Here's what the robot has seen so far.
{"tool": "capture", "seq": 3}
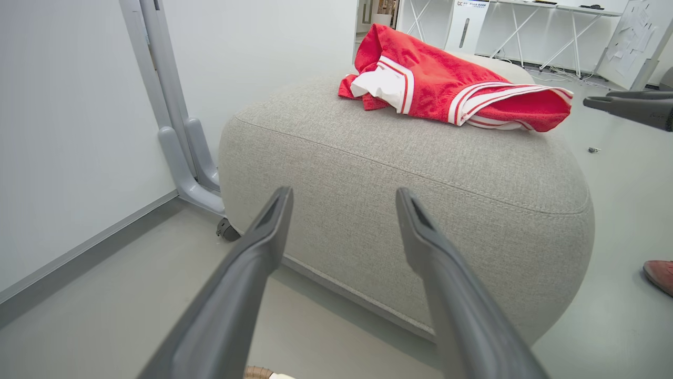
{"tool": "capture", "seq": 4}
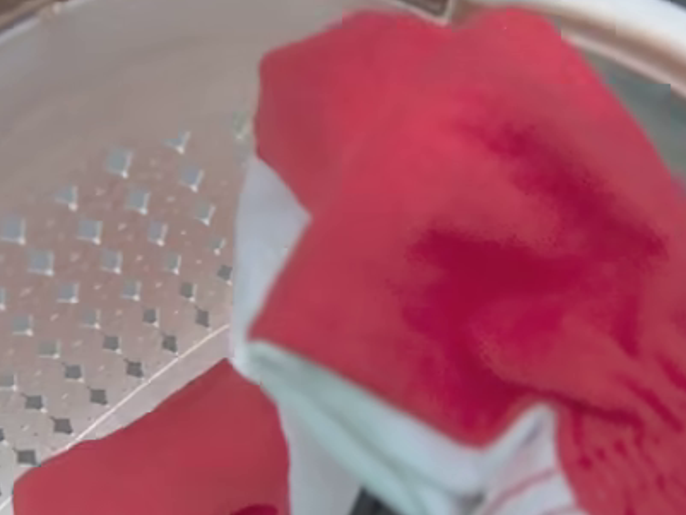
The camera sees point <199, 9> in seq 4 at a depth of 6.2 inches.
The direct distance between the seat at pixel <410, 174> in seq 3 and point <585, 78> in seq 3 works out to 119.6 inches.
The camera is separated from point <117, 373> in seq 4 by 9.1 inches.
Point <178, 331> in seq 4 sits 9.3 inches from the camera.
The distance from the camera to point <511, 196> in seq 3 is 10.5 inches.
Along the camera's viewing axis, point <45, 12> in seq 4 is 5.7 inches out.
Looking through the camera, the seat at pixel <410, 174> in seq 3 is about 11.6 inches away.
